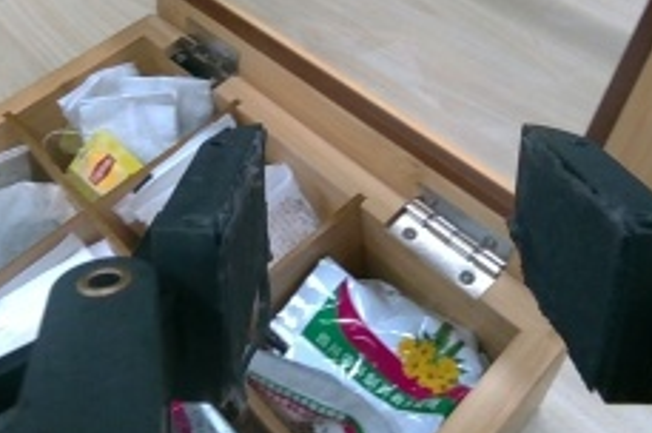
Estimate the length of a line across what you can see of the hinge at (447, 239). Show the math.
Physical size ≈ 3.7 cm
Endpoints: (405, 208), (496, 276)
Size in the image = sqrt((496 - 405)^2 + (276 - 208)^2) = 114 px
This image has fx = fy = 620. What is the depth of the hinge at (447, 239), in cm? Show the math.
Depth = focal length * physical size / size in the image = 620 * 3.7 / 114 = 20.1 cm
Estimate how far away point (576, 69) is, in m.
0.17
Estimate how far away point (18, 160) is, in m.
0.25
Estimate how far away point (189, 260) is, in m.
0.07
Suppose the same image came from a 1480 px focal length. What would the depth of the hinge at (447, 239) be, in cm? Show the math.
Depth = focal length * physical size / size in the image = 1480 * 3.7 / 114 = 48.0 cm
